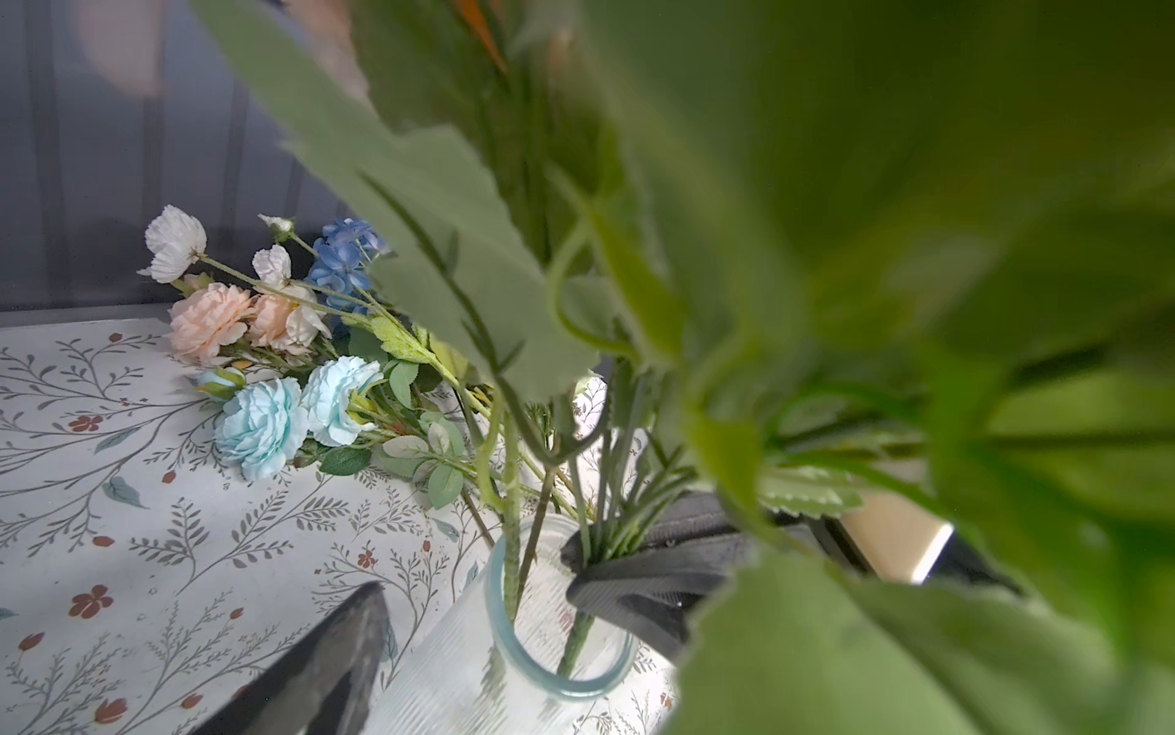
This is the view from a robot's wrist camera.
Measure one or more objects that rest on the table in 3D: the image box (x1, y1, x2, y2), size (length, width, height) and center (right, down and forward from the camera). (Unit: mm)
light blue artificial flower: [214, 377, 309, 481]; [52, 48, 60]; [-256, 52, 322] mm
light blue artificial flower: [302, 356, 381, 447]; [58, 51, 70]; [-225, 36, 370] mm

